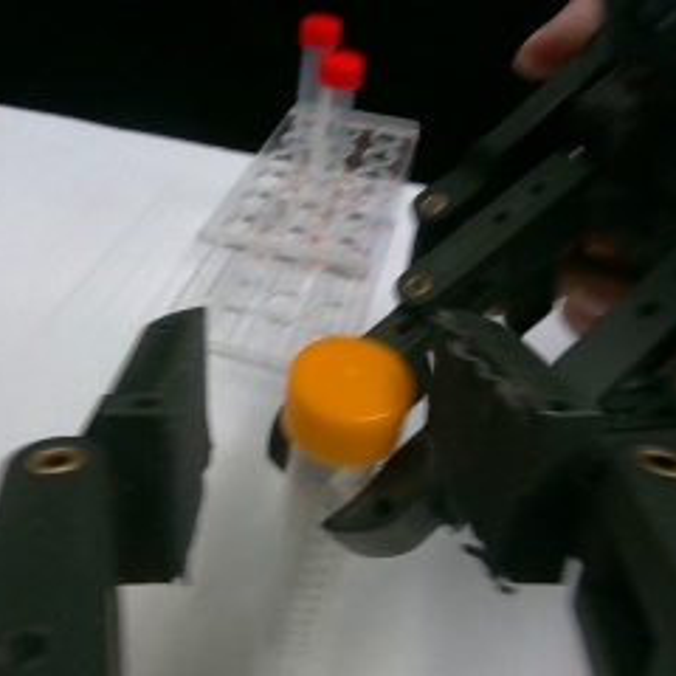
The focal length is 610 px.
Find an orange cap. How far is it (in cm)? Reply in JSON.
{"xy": [350, 392], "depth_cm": 9.8}
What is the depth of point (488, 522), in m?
0.079
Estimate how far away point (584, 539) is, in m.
0.071
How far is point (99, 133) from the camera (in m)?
0.496
